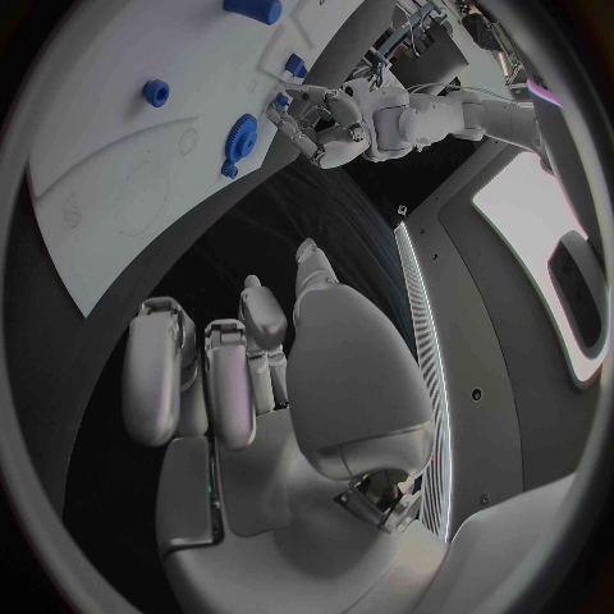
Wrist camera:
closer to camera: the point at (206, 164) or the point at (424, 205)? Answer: The point at (206, 164).
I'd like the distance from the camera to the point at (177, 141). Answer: Estimated at 0.11 metres.
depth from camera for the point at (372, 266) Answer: Roughly 1.44 metres.
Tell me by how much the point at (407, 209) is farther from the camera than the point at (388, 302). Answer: Approximately 1.05 metres.
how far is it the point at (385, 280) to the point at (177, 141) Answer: Roughly 1.73 metres.
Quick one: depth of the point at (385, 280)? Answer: The point at (385, 280) sits about 1.56 metres away.
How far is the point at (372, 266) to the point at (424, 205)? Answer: Just about 1.97 metres.
